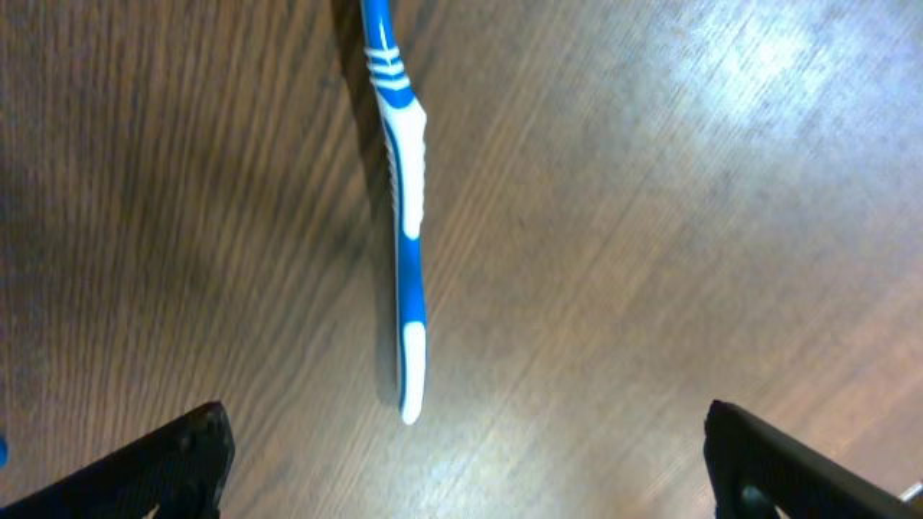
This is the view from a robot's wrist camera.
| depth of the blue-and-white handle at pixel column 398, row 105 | 0.12 m |
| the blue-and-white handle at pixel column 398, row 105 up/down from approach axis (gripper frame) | Up: 0.06 m |
